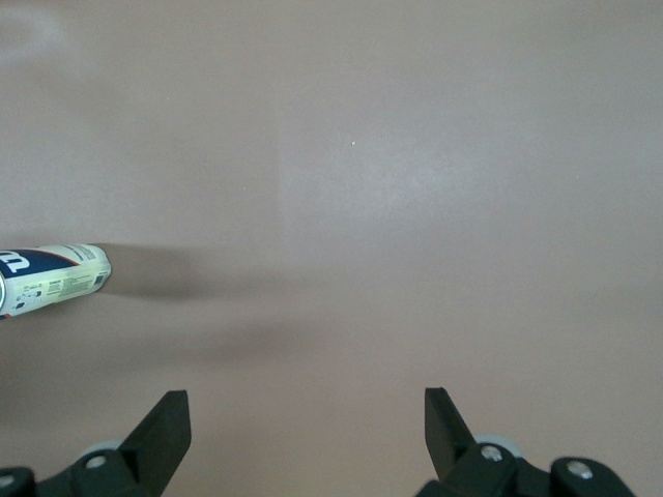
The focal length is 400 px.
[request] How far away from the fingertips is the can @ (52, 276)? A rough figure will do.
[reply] 0.44 metres
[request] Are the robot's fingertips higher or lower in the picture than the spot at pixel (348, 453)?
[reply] higher
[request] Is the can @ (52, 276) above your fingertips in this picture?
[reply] yes
